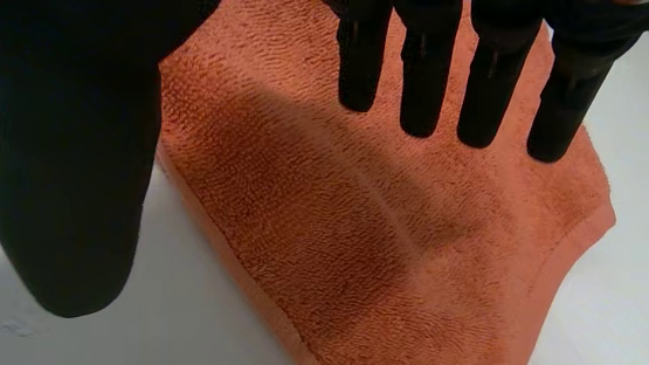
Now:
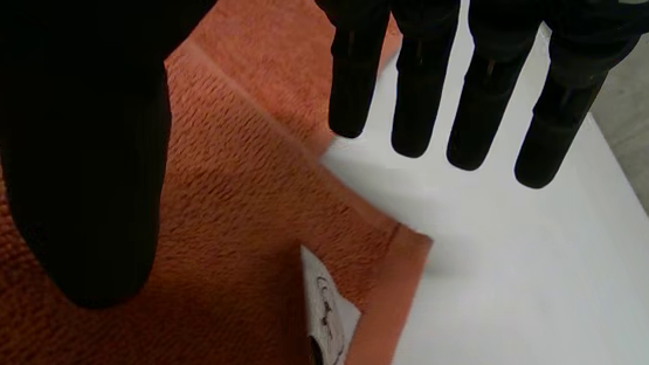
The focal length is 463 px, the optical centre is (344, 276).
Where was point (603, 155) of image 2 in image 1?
out of view
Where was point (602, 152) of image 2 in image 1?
out of view
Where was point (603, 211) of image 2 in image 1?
out of view
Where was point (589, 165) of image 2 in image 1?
out of view
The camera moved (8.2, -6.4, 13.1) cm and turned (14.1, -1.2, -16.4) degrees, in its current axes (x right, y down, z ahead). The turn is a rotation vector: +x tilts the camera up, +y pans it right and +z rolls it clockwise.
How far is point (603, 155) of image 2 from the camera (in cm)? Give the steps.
Same point in image 1: out of view, so can't triangulate
Depth by eye ≈ 51.4 cm
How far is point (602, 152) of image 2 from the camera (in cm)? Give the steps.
Same point in image 1: out of view, so can't triangulate
Depth by eye ≈ 51.7 cm
